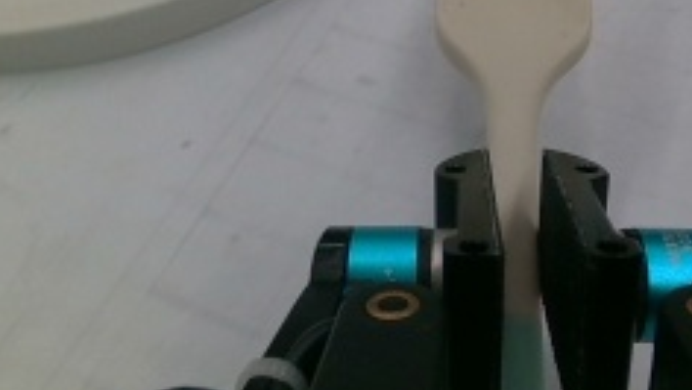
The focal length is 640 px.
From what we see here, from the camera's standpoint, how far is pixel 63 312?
0.447ft

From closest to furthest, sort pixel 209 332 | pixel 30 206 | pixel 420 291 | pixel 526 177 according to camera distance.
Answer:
pixel 420 291
pixel 526 177
pixel 209 332
pixel 30 206

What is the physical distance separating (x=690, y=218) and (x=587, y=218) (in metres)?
0.066

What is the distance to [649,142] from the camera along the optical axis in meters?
0.138

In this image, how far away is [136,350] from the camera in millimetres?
130

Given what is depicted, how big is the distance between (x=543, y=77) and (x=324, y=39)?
0.076m

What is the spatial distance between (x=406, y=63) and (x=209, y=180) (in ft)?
0.180

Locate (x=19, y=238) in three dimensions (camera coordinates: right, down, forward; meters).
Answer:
(-0.067, 0.009, 0.147)

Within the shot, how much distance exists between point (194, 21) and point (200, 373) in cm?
9.1

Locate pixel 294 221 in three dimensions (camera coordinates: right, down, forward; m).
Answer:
(-0.010, 0.006, 0.140)

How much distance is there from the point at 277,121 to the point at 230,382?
0.199 feet

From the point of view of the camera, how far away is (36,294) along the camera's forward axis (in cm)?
13.9

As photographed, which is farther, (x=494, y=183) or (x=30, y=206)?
(x=30, y=206)

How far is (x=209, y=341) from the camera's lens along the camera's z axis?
0.129 m

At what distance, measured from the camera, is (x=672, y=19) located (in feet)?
0.513

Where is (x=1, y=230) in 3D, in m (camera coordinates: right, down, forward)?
(-0.072, 0.007, 0.149)

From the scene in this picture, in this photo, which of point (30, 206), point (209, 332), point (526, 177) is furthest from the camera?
point (30, 206)

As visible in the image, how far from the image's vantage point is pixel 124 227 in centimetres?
14.5

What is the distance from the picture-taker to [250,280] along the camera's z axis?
0.440 feet

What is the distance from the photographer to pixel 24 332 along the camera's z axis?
0.135 metres

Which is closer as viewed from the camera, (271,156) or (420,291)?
(420,291)

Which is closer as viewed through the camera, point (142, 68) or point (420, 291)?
point (420, 291)

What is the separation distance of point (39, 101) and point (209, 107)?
0.042 m
